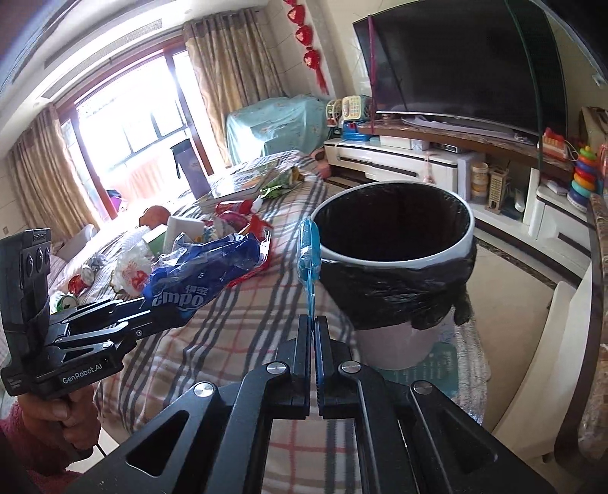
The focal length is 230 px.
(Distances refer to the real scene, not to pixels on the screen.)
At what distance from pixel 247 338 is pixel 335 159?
69.29 inches

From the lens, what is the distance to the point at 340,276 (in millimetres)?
213

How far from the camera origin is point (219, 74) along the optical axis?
5.866ft

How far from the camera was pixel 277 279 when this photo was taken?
25.5 centimetres

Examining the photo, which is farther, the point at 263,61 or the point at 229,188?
the point at 263,61

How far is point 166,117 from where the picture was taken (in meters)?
2.798

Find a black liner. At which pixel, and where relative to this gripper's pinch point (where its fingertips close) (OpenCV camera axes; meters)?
[395, 296], offset (0.074, -0.006, 0.063)

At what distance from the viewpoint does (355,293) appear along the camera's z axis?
0.679 ft

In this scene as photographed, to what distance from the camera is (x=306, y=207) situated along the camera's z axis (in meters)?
0.370

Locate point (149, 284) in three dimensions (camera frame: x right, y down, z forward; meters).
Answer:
(-0.124, 0.019, 0.151)

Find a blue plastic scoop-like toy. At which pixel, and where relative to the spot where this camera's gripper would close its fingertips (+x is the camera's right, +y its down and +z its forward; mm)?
[308, 262], offset (-1, -35, 12)

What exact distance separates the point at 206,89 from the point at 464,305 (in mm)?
2791

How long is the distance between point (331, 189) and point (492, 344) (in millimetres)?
1460

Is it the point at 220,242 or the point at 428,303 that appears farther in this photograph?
the point at 428,303

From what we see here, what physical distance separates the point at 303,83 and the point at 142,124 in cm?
278.8

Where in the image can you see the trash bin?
(399,262)

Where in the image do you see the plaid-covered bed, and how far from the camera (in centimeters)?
(243,319), 22.5 centimeters

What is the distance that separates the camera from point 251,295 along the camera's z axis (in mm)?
250

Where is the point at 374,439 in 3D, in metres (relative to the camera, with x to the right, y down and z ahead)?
(0.017, 0.046, 0.045)

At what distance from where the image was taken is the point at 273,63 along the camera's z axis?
6.624 feet

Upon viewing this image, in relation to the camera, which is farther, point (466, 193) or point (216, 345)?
point (466, 193)
